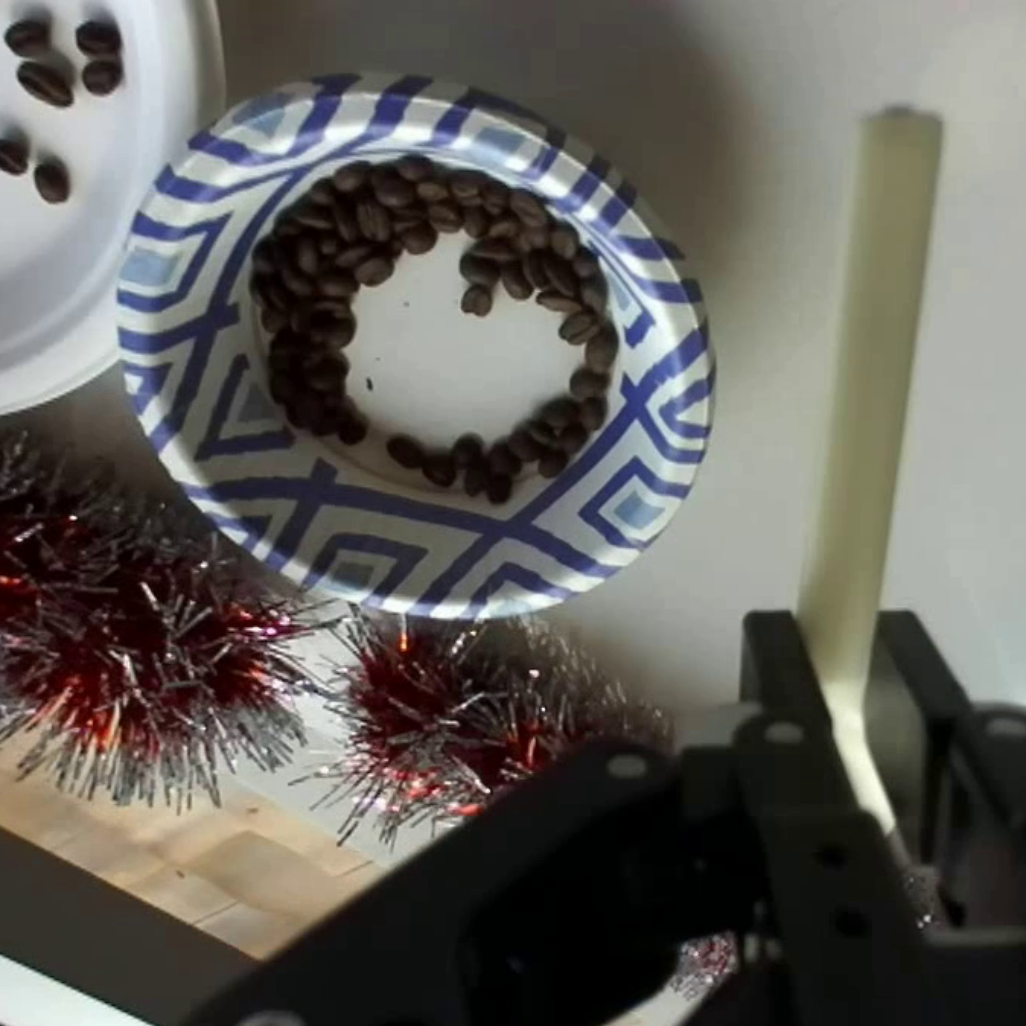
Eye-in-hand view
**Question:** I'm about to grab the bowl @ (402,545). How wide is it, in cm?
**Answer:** My estimate is 14 cm.

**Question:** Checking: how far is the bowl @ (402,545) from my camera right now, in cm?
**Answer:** 33 cm or so.

